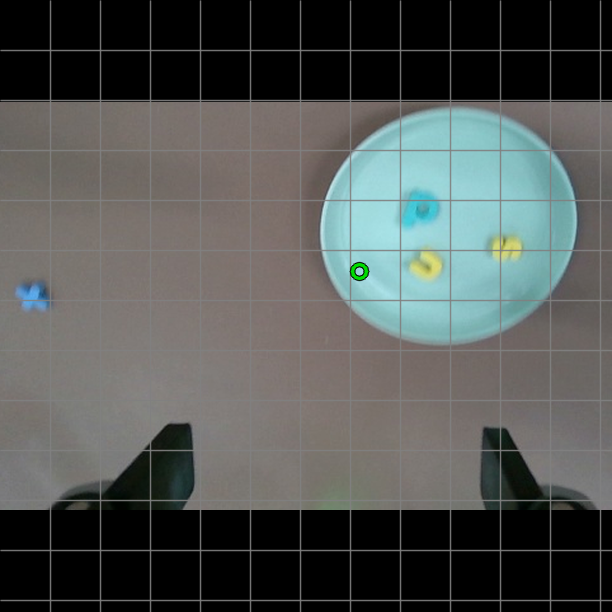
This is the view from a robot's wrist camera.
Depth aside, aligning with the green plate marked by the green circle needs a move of 0 cm to the right and 2 cm up.
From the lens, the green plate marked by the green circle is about 42 cm away.
